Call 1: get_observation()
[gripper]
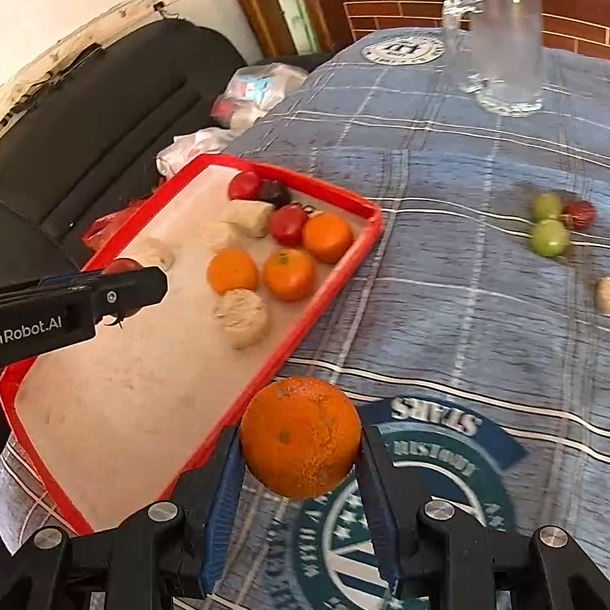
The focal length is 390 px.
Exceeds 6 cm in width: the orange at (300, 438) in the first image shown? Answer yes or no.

No

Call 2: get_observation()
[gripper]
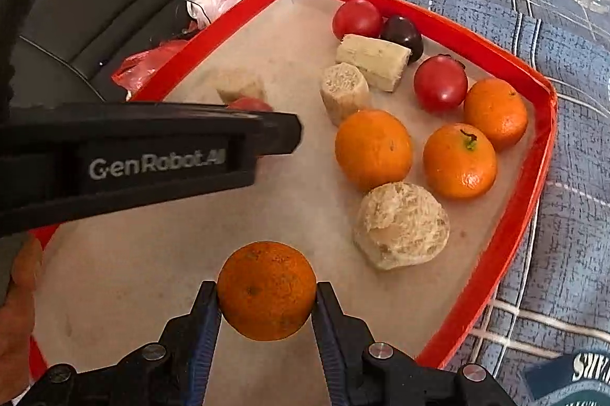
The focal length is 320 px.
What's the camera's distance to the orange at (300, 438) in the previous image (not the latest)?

10.3 cm

